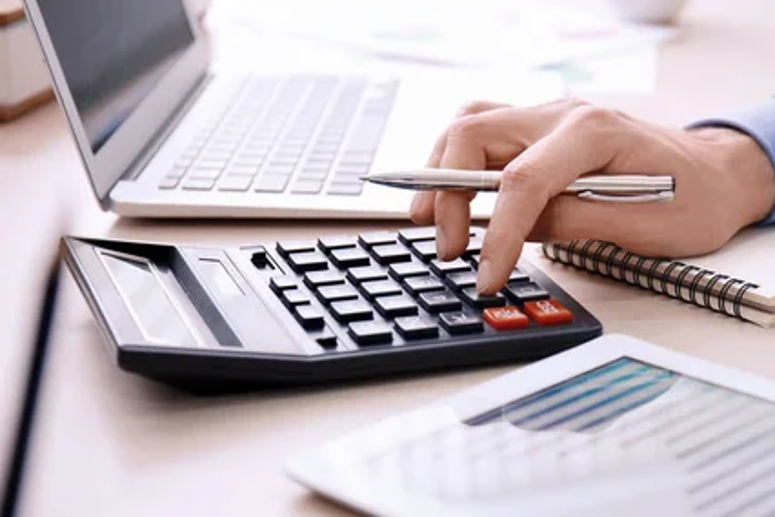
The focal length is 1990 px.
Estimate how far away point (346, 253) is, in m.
0.789
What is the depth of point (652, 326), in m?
0.772
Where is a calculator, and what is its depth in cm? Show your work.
Pixel: (313, 308)
Endpoints: (88, 301), (601, 326)
Size in pixels = sqrt((601 - 88)^2 + (326 - 301)^2) = 514 px
Actual size ≈ 19.1 cm
Depth = focal length * actual size / size in pixels = 1990 * 19.1 / 514 = 73.9 cm
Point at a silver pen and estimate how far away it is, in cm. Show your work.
Pixel: (492, 182)
Endpoints: (364, 179), (674, 190)
Size in pixels = sqrt((674 - 364)^2 + (190 - 179)^2) = 310 px
Actual size ≈ 12.7 cm
Depth = focal length * actual size / size in pixels = 1990 * 12.7 / 310 = 81.5 cm
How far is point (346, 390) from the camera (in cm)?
71.2
